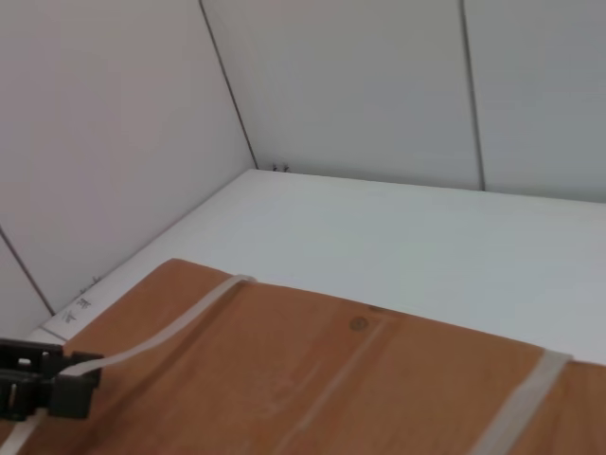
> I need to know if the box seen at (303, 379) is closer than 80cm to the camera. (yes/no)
yes
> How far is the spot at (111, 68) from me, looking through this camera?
Approximately 80.8cm.
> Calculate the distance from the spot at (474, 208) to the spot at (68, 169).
Roughly 53.9cm.
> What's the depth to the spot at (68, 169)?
It's roughly 77.9cm from the lens.
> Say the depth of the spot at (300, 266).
Maybe 72.6cm.
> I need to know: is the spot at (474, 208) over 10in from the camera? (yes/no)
yes
